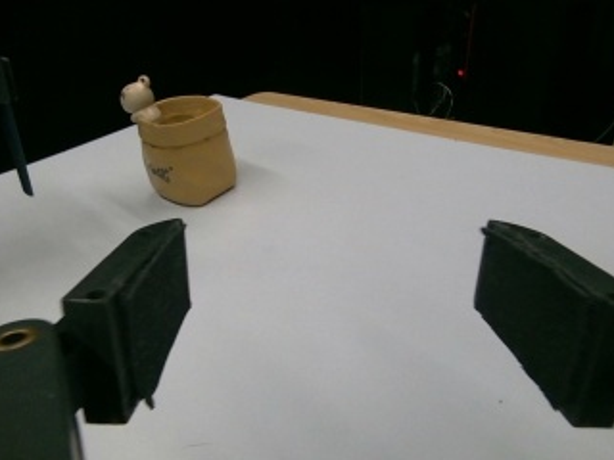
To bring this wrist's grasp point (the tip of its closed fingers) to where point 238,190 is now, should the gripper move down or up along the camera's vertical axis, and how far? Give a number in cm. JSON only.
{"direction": "up", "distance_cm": 4.3}

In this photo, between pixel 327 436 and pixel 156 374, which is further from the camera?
pixel 327 436

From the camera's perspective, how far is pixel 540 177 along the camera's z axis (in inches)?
13.61

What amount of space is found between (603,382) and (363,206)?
0.268m

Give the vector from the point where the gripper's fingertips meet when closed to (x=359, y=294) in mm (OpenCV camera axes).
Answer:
(26, 32, 139)

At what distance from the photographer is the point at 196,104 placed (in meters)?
0.378

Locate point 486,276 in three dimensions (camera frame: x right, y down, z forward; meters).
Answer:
(0.044, 0.011, 0.103)

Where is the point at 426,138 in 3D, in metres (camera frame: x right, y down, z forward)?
(0.124, -0.095, 0.435)

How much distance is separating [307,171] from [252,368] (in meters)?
0.226

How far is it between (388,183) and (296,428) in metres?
0.232

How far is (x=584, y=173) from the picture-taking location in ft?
1.123

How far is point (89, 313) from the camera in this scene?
0.207 ft

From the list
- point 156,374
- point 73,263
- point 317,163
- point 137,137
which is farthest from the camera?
point 137,137

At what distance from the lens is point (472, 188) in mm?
342

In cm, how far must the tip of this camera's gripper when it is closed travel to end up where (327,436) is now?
10.7

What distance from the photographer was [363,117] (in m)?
0.552

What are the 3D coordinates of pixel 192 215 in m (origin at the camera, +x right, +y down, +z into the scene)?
(-0.097, -0.012, 0.351)

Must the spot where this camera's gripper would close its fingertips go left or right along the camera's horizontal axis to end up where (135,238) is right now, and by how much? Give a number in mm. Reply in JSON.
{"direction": "left", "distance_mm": 42}

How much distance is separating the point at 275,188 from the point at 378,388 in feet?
0.721

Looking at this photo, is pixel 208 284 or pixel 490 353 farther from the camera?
pixel 208 284

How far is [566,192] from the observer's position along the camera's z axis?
1.056 ft

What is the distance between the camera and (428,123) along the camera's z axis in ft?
1.695

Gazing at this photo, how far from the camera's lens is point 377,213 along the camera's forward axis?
0.324 m

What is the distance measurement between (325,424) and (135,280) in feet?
0.469

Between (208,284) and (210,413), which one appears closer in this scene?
(210,413)

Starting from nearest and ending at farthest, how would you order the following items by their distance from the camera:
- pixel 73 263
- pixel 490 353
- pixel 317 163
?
1. pixel 490 353
2. pixel 73 263
3. pixel 317 163
